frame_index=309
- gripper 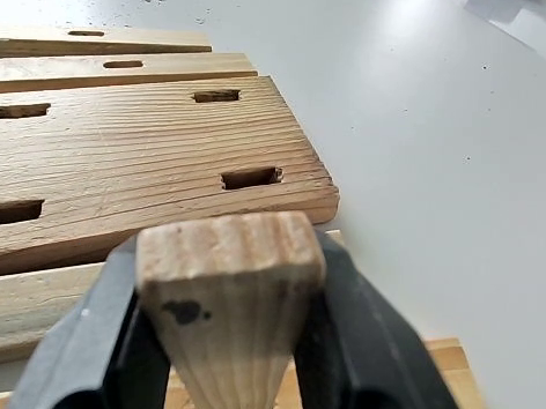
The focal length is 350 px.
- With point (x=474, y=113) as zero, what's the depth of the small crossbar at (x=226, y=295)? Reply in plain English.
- Around -251 mm, I think.
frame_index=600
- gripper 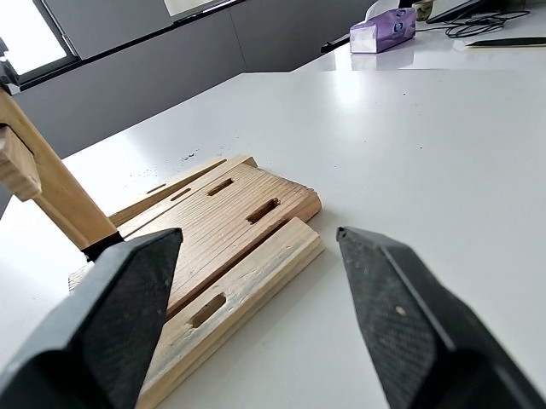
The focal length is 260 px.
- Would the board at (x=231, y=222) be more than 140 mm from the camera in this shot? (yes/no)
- yes
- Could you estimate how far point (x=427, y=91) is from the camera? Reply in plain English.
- Estimated at 382 mm.
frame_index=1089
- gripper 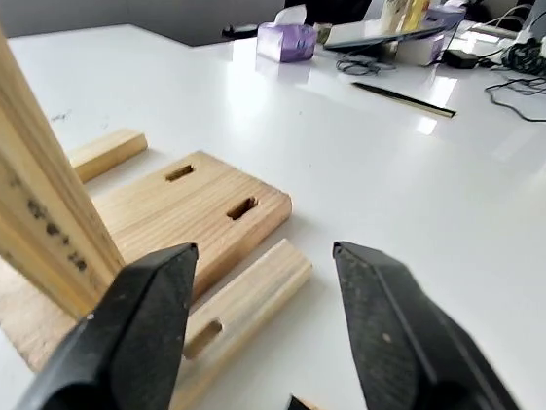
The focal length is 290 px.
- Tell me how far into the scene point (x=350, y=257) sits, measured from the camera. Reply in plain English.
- Estimated at 86 mm.
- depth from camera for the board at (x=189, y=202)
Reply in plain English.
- 282 mm, roughly.
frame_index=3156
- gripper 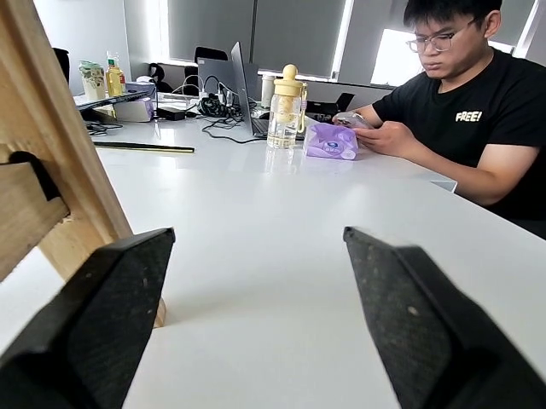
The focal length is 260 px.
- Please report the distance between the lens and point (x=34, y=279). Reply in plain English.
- About 195 mm.
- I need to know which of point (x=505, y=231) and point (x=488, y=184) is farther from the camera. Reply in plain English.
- Point (x=488, y=184) is the farther one.
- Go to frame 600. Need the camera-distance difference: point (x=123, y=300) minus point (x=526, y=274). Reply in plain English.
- Something like -86 mm.
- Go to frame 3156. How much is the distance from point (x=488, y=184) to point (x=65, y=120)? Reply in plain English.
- Best guess: 816 mm.
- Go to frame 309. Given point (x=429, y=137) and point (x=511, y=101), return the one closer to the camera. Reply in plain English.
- Point (x=429, y=137) sits closer.
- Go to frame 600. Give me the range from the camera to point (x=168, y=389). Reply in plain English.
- 162 mm, roughly.
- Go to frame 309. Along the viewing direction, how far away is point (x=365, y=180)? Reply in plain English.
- Looks like 244 mm.
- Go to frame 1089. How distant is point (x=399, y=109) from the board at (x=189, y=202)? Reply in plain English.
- I'd say 493 mm.
